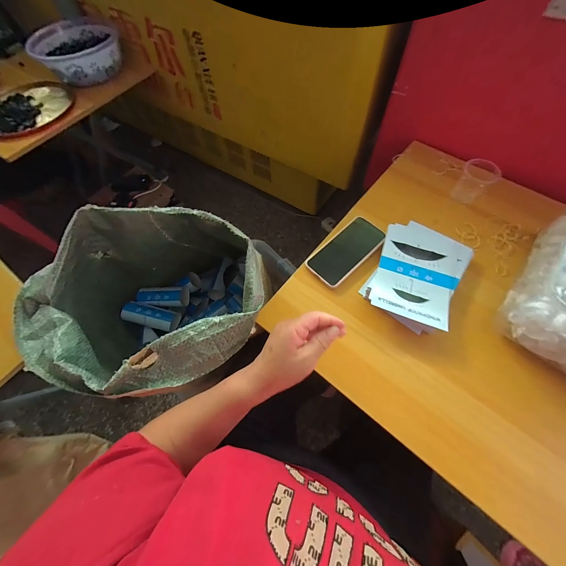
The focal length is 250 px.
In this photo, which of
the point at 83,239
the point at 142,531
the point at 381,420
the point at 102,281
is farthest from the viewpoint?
the point at 102,281

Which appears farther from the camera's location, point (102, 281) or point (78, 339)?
point (102, 281)

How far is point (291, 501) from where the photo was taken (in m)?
0.210

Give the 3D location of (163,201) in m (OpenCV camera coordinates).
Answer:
(-0.559, -0.379, 1.158)

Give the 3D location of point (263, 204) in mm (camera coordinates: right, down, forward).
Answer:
(-104, -421, 1325)

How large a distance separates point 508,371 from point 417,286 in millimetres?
185

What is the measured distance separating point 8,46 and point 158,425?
2791 mm

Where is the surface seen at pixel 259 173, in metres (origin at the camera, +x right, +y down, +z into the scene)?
(-0.116, -0.538, 1.218)

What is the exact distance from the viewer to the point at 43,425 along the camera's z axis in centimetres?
91.0

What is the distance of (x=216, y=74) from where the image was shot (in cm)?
83.5

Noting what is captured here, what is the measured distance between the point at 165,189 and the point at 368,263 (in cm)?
108.8

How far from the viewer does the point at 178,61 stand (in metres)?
0.883

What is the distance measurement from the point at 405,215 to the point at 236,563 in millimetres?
572

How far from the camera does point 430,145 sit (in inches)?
24.00

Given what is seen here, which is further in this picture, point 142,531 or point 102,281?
point 102,281

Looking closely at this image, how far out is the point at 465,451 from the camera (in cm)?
34.7

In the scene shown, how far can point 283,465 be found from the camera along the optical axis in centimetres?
25.2

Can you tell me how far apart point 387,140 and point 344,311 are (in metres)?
0.515

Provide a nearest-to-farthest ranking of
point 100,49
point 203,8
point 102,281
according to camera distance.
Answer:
1. point 102,281
2. point 203,8
3. point 100,49

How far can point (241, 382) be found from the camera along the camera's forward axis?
0.273 meters

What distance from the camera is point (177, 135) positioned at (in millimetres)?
1486

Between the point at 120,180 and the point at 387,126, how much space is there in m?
1.133

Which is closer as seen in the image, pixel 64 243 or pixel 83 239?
pixel 64 243
